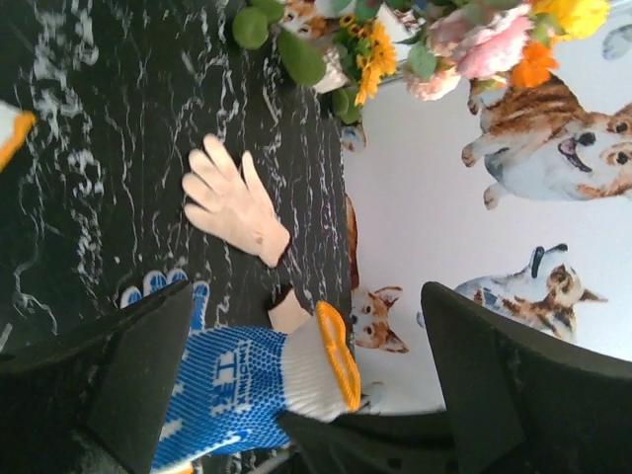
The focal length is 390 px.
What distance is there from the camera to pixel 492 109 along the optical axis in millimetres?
781

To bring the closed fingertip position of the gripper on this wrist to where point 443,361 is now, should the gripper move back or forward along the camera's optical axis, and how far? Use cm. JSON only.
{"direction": "back", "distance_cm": 2.4}

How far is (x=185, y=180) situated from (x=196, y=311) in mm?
160

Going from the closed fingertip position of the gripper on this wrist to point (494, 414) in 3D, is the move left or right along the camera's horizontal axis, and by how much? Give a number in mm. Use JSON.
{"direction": "right", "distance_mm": 45}

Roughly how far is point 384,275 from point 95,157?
0.650 m

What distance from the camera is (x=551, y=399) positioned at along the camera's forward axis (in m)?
0.069

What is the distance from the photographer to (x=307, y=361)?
0.849 feet

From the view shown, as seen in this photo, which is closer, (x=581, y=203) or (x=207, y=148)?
(x=207, y=148)

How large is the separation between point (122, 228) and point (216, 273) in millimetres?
141

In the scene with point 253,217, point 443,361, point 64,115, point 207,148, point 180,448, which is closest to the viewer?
point 443,361

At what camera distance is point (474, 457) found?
0.102 metres

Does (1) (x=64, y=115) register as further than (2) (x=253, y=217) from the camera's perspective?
No

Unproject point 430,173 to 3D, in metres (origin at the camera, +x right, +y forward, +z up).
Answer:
(0.265, 0.841, 0.146)

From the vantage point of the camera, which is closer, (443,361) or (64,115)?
(443,361)

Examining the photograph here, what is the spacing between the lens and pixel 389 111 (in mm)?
901

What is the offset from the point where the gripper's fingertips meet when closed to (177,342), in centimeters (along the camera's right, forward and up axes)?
(-4.4, -1.7, -1.6)

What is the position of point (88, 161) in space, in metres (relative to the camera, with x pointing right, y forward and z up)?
(-0.214, 0.373, 0.077)

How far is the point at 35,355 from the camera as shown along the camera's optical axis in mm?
75

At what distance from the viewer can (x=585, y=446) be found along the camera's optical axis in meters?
0.063

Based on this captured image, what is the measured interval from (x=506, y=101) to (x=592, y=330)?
1.505 feet

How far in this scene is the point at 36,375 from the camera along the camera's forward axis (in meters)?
0.065

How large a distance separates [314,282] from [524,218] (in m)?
0.422

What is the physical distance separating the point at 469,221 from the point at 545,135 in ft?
0.689

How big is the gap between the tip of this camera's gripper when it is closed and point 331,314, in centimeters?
10.9

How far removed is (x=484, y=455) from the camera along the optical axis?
0.096 meters

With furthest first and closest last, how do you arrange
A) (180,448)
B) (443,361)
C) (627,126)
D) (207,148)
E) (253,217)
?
(627,126) > (253,217) > (207,148) > (180,448) > (443,361)

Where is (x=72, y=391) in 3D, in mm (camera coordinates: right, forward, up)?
(-46, 75, -30)
